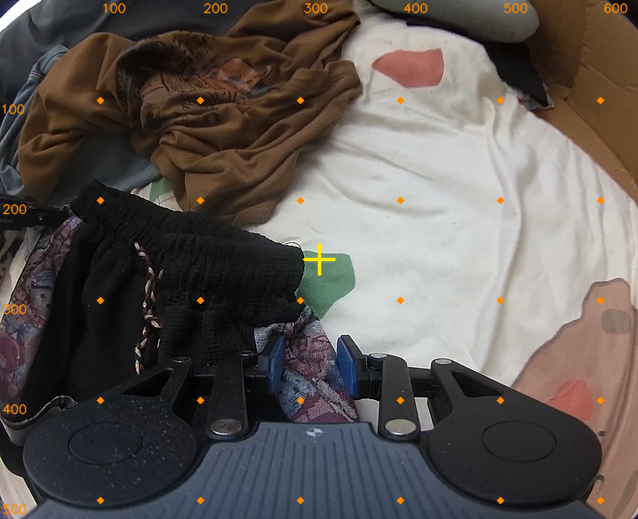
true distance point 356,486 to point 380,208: 198 mm
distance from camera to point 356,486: 41 mm
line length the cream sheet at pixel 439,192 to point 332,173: 89 mm
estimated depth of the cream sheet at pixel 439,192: 208 mm
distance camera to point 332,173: 239 mm
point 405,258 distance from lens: 191 mm
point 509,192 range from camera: 190 mm
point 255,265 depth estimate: 147 mm
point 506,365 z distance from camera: 142 mm
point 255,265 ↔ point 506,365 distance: 154 mm
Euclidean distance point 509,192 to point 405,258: 106 mm
